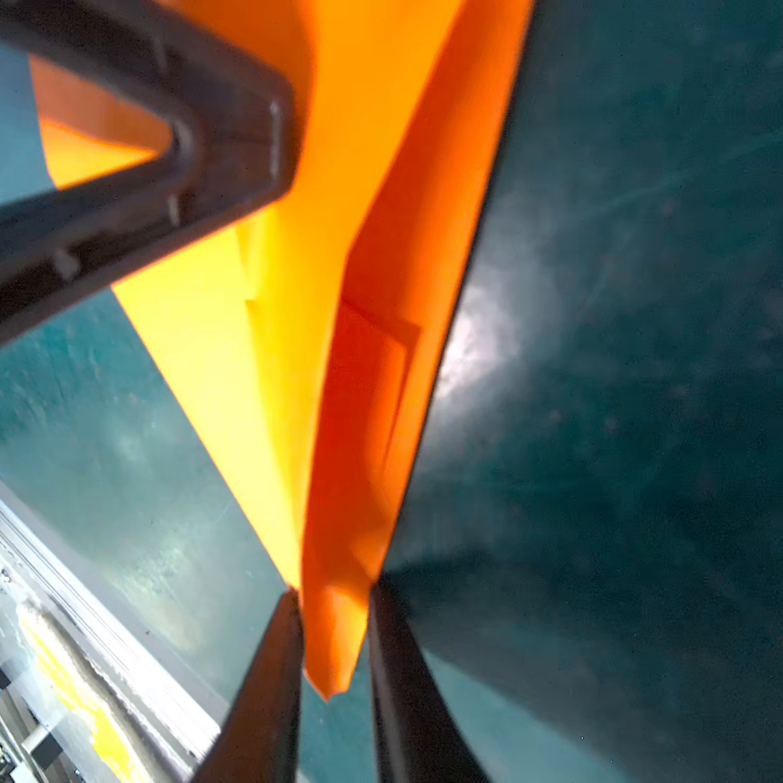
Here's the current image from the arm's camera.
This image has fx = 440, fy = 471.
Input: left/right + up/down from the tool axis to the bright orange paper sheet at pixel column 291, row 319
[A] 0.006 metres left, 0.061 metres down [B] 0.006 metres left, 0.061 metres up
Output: B
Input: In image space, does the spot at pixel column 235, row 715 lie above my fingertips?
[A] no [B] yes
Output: A
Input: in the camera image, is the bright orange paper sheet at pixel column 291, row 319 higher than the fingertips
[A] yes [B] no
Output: A
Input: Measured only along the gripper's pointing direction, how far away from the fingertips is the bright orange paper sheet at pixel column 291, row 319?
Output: 0.007 metres
